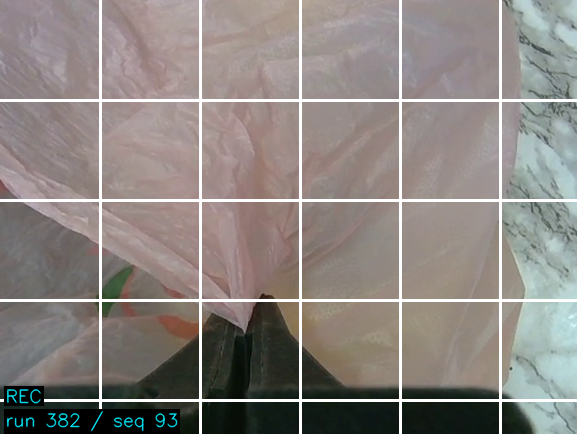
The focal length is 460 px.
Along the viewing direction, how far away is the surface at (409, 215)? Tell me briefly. Looks like 0.210 meters.
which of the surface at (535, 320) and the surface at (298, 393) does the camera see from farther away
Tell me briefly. The surface at (535, 320) is farther.
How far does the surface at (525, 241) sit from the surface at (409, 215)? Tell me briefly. Somewhere around 0.106 meters.
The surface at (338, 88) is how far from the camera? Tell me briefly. That's 0.210 meters.
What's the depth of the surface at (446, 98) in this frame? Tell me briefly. The depth is 0.220 meters.
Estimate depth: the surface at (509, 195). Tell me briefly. It's 0.276 meters away.
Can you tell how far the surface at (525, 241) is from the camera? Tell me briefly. Depth: 0.274 meters.
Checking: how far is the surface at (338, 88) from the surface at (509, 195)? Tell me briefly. It comes to 0.134 meters.
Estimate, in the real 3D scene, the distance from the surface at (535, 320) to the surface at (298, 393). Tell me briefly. They're about 0.283 meters apart.
